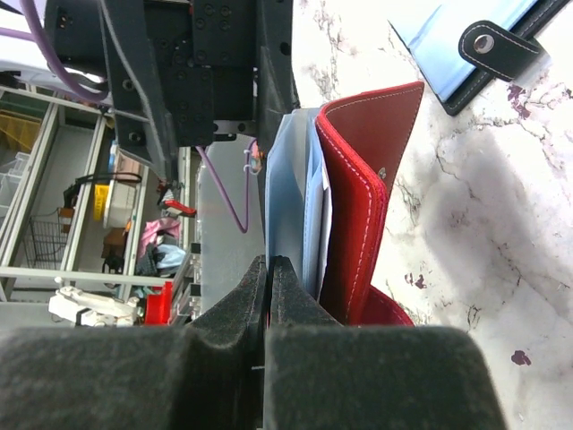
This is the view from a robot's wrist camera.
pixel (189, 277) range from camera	97.5 cm.
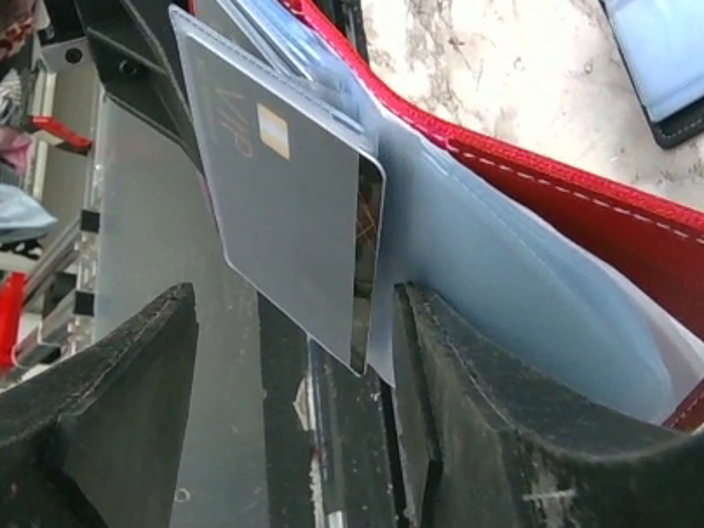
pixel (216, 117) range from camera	15.1 cm.
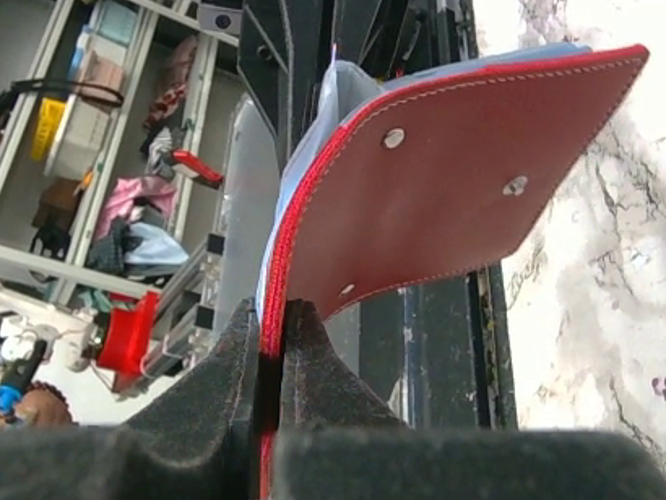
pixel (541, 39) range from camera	40.6 cm.
